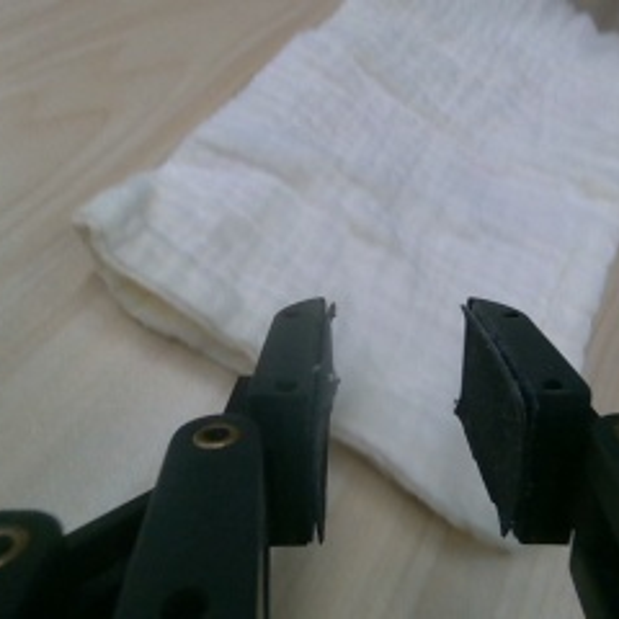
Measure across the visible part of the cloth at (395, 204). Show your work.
Real size ≈ 14.9 cm
Edge pixels: (214, 116), (596, 302)
Apparent size = √((596 - 214)² + (302 - 116)²) = 425 px
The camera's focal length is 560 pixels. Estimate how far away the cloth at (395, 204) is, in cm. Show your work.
Distance = focal length · real size / apparent size = 560 · 14.9 / 425 = 19.6 cm
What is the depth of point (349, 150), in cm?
20.8
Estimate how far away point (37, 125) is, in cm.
17.8
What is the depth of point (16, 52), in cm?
19.4
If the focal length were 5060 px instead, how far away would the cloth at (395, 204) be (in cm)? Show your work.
Distance = focal length · real size / apparent size = 5060 · 14.9 / 425 = 177.4 cm
